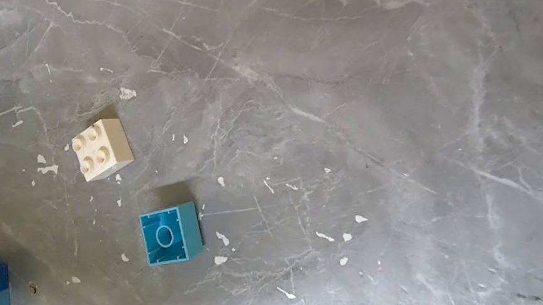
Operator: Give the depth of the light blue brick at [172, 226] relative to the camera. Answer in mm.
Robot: 276
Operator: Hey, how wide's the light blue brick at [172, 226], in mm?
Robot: 38
